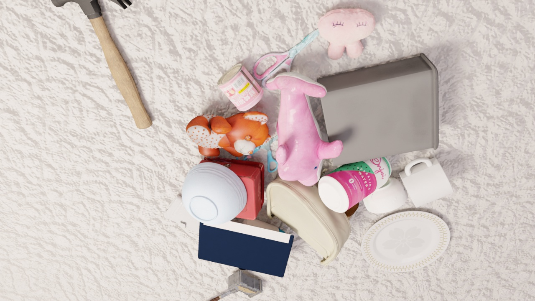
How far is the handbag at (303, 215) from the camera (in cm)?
94.2
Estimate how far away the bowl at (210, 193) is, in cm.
84.5
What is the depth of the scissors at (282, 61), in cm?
78.3
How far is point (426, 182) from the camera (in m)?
0.858
